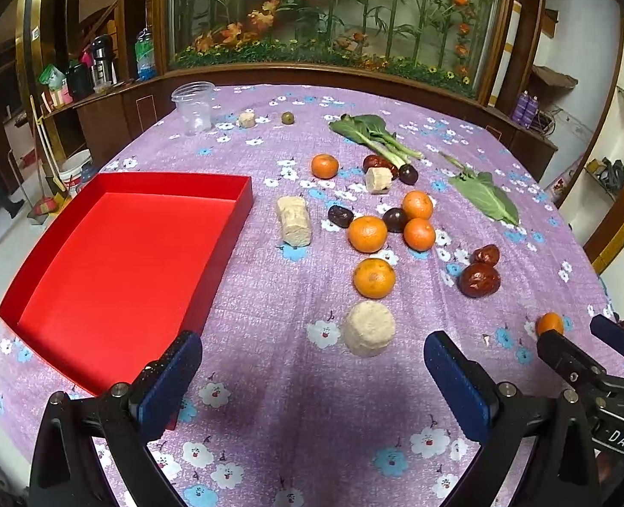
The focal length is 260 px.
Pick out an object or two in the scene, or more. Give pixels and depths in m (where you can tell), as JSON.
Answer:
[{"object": "clear plastic cup", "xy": [192, 108]}, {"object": "beige roll", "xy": [369, 329], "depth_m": 0.162}, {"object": "empty red tray", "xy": [117, 262], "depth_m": 0.208}]

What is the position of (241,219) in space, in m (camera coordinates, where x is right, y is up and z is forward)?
(-0.068, 0.033, 0.247)

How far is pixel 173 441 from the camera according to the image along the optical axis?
0.394 ft

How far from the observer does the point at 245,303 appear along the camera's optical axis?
0.653 ft

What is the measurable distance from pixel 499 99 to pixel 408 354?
1.817 metres

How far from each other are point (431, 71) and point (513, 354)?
1473 millimetres

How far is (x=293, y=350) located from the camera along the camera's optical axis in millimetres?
177

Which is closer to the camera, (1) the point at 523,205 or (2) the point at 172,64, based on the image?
(1) the point at 523,205

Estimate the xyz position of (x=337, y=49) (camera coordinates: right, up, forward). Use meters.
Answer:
(0.126, 1.042, 1.040)

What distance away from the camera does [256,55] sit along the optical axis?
1042mm

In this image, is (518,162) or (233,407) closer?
(233,407)

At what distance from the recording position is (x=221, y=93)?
56.2 centimetres

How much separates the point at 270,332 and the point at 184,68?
1526mm

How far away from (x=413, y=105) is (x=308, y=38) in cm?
83.9

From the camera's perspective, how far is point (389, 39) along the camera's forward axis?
98.8cm

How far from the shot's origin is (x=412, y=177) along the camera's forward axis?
1.049ft

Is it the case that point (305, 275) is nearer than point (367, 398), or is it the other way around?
point (367, 398)

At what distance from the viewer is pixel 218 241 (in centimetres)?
19.4
